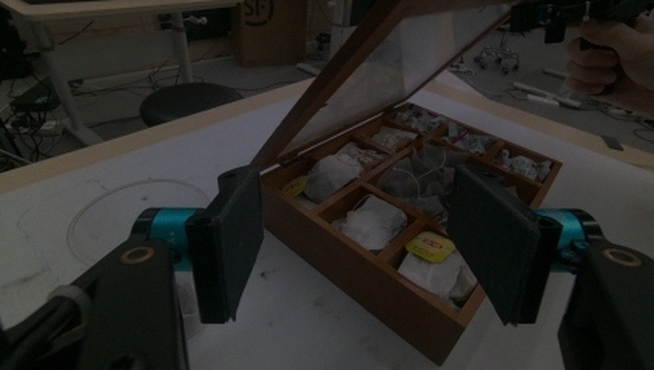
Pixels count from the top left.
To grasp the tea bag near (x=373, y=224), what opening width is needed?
approx. 0.036 m

